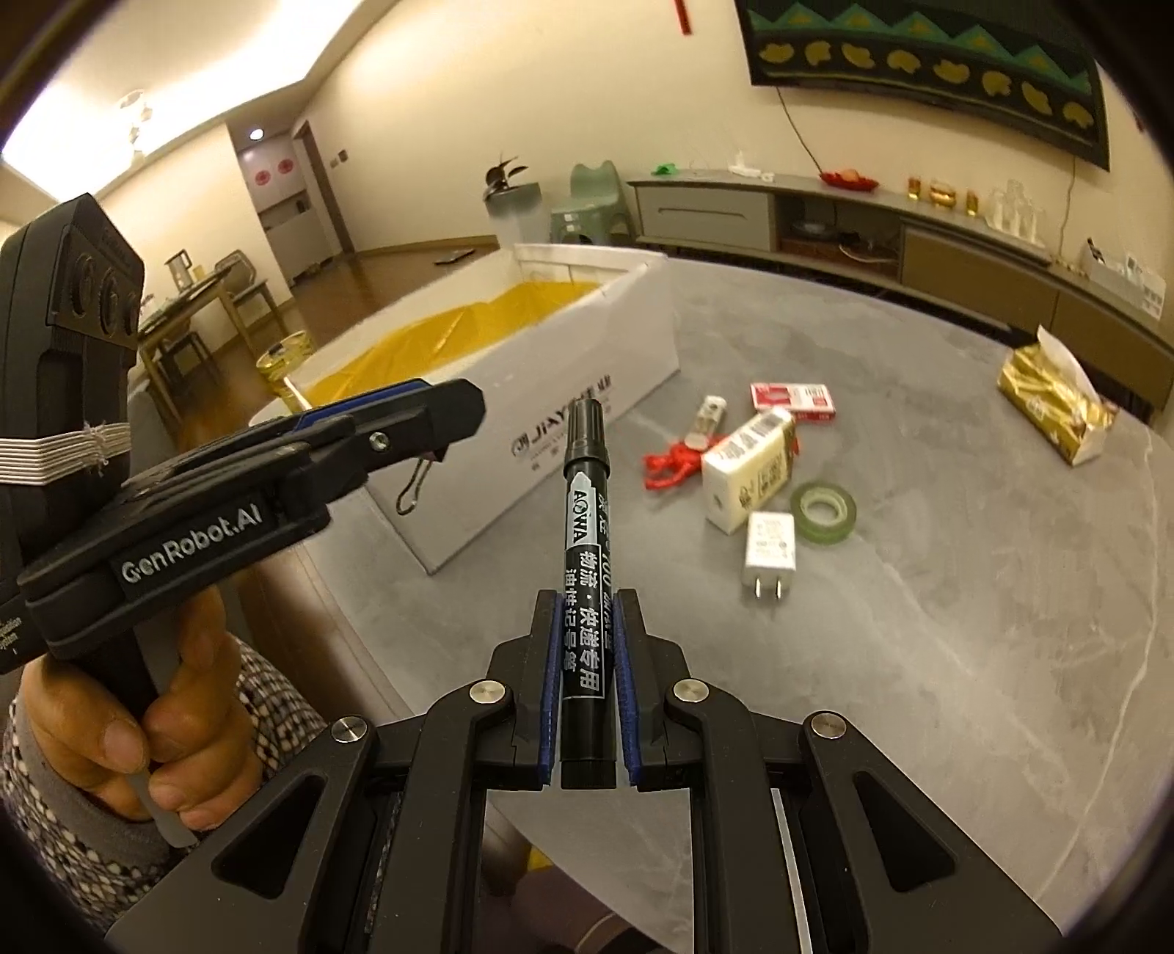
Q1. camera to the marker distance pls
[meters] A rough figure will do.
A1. 0.09 metres

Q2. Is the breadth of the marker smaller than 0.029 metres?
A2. yes

